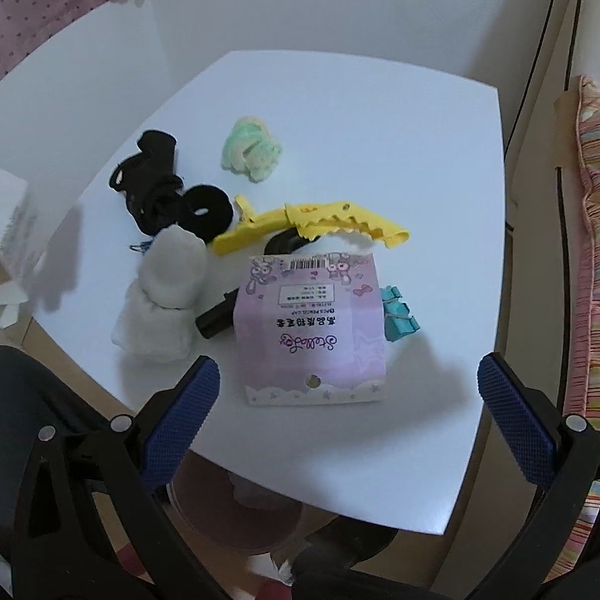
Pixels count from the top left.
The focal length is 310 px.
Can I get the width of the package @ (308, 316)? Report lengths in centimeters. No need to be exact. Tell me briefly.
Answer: Around 6 centimetres across.
